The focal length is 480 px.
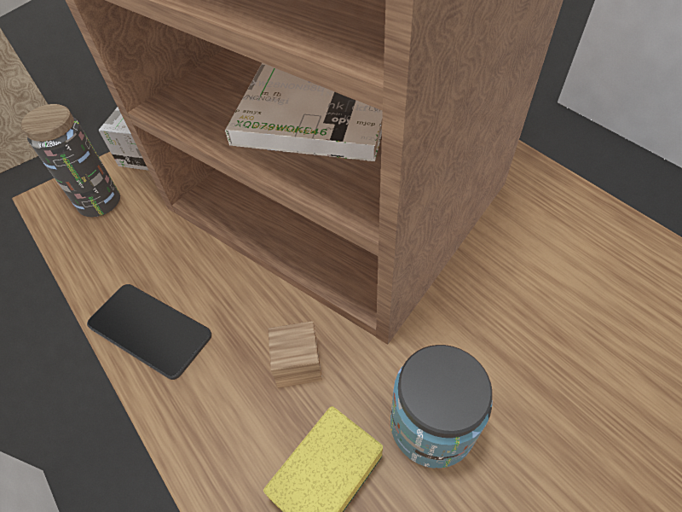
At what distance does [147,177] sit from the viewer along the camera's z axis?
0.737m

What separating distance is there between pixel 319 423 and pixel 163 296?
270 millimetres

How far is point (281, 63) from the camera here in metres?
0.335

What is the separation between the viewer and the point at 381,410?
506 millimetres

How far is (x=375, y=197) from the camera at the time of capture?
454 mm

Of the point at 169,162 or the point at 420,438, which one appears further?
the point at 169,162

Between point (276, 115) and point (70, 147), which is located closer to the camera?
point (276, 115)

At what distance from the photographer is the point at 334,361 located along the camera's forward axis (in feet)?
1.776

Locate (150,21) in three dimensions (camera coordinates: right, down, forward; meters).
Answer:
(-0.208, -0.256, 0.524)

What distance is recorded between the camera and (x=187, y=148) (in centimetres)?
52.0

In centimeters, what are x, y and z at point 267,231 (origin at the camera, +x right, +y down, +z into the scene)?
(-9.8, -3.2, 64.0)

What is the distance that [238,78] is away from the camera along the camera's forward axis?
1.916 feet

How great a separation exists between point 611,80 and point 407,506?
6.003 ft

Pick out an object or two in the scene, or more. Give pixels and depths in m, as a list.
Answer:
- phone [150, 330]: 0.566 m
- cube [294, 354]: 0.495 m
- jar [440, 405]: 0.400 m
- sponge [326, 467]: 0.442 m

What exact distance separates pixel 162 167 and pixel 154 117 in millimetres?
99

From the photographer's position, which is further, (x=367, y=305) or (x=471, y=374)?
(x=367, y=305)

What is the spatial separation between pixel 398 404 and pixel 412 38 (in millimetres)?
295

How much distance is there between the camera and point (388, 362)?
0.538m
